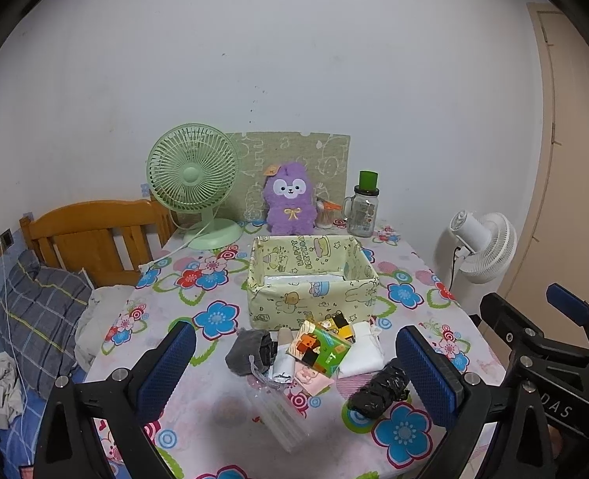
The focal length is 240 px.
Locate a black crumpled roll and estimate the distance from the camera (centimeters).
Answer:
(378, 390), 24.5 centimeters

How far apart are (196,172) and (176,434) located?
0.482 m

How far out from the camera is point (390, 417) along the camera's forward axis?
23.2 cm

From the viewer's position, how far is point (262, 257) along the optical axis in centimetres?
46.9

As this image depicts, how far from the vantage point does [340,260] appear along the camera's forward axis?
0.490 metres

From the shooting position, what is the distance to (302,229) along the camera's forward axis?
0.668 metres

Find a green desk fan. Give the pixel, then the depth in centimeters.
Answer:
(194,176), 48.2 centimeters

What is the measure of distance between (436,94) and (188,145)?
2.637ft

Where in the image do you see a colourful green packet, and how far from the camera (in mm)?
[319,349], 292 mm

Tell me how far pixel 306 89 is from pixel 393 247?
528 millimetres

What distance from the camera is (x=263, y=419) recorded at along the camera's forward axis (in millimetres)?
237

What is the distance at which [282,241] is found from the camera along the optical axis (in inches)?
18.33

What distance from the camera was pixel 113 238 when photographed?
745 millimetres

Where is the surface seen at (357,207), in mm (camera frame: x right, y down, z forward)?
(180, -93, 668)

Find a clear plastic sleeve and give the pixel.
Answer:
(280,416)

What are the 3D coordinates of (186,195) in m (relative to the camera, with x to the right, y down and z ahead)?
(-0.245, -0.102, 0.505)

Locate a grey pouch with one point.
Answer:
(249,351)

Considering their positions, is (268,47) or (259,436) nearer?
(259,436)

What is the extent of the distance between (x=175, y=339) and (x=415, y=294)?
487 mm

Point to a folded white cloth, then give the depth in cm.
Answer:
[360,353], 30.9 cm

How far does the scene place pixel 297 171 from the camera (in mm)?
696

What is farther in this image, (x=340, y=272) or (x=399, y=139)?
(x=399, y=139)

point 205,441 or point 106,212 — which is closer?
point 205,441
